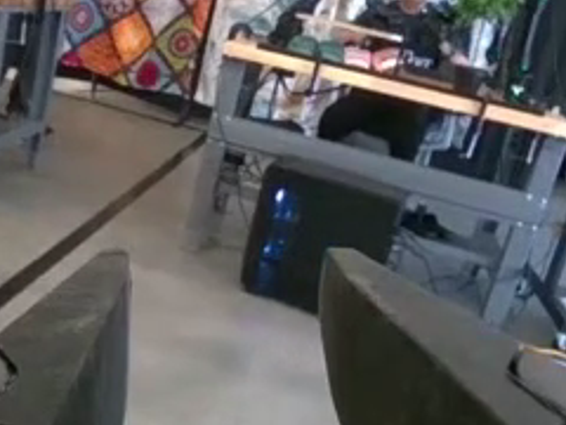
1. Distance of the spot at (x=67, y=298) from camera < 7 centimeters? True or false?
False.
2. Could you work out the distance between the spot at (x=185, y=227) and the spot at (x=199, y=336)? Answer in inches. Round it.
37 inches or so.
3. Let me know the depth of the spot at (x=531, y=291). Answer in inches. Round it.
I'd say 134 inches.
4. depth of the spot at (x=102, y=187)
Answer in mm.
3573 millimeters.
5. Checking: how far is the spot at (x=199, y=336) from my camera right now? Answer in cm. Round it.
Around 247 centimeters.
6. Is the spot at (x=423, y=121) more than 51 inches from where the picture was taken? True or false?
True.
